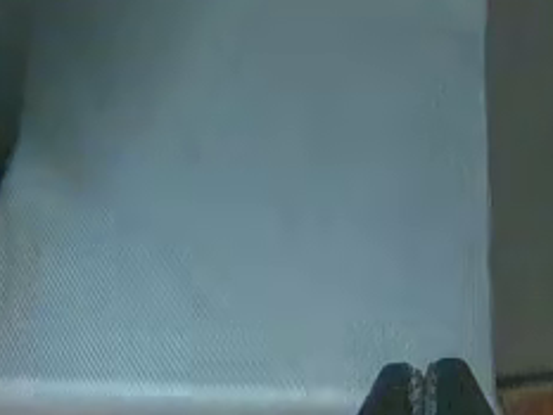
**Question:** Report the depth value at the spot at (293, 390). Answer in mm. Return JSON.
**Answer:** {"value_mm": 138}

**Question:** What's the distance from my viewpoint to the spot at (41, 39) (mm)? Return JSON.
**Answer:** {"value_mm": 186}

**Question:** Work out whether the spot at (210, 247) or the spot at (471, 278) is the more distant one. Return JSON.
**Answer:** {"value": "spot at (210, 247)"}

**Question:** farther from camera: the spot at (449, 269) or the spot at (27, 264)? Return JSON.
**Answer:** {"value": "spot at (27, 264)"}

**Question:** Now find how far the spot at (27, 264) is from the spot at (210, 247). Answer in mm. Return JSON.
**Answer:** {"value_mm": 43}

